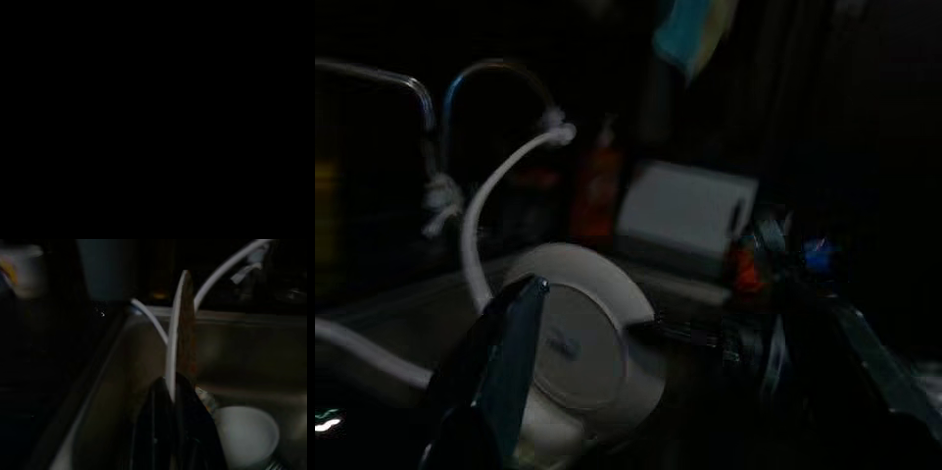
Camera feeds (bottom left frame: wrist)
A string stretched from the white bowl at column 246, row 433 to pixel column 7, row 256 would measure 55.7 centimeters.
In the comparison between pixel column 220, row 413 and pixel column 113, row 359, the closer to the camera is pixel column 113, row 359.
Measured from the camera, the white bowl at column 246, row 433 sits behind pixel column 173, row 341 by 26.0 centimeters.
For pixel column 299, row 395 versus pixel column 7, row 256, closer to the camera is pixel column 7, row 256.
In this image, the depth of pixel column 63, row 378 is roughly 21.3 centimeters.
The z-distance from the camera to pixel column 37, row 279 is 40.0 centimeters.
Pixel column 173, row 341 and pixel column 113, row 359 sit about 23.8 centimeters from each other.
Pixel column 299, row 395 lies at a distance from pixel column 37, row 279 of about 63.7 centimeters.
